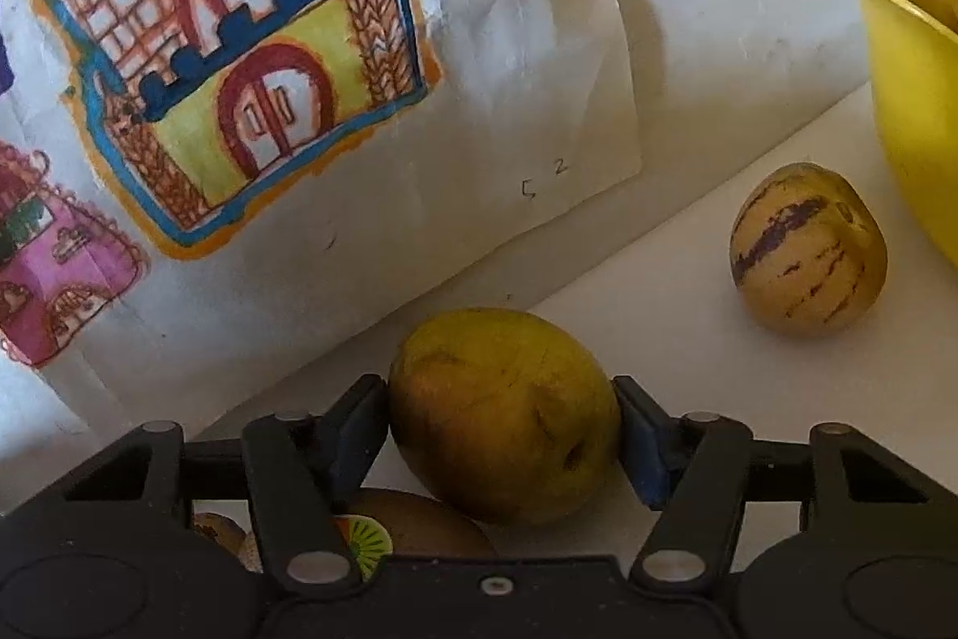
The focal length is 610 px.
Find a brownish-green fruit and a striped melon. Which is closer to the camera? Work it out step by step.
Brownish-green fruit: pixel (506, 418), depth ≈ 10.9 cm
Striped melon: pixel (807, 249), depth ≈ 14.2 cm
Comparison: 10.9 < 14.2
Answer: brownish-green fruit
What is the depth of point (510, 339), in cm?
12.0
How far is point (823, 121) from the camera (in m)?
0.22
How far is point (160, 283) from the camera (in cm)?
13.4
